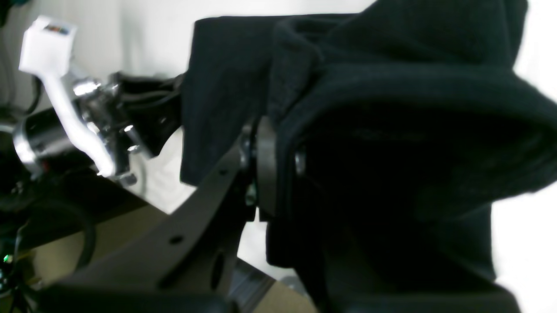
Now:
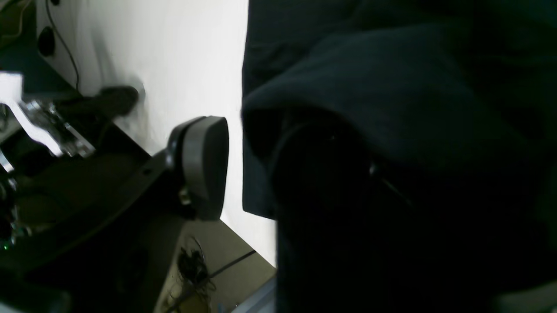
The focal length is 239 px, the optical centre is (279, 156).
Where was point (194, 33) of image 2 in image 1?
[147, 51]
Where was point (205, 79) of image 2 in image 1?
hidden
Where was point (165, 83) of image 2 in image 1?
hidden
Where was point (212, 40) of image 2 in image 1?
[164, 57]
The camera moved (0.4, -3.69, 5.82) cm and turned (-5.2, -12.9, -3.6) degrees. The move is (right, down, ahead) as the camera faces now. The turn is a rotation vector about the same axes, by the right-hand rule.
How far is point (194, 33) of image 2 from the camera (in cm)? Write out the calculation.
Same point in image 1: (147, 51)
Lens distortion: small
With the camera's turn undone = (147, 51) rotated by (5.2, 12.9, 3.6) degrees = (213, 29)
Shift in x = 213 - 194 = 19 px
Pixels from centre = 213 - 279 = -66 px
Depth = (focal length * move right - pixels from centre * move ahead) / shift = (239 * 0.4 - (-66) * 5.82) / 19 = (95.6 - (-384.12)) / 19 = 479.72 / 19 = 25.2 cm
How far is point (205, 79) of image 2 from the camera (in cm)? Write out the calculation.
Same point in image 1: hidden, so can't triangulate
Depth: about 26.2 cm
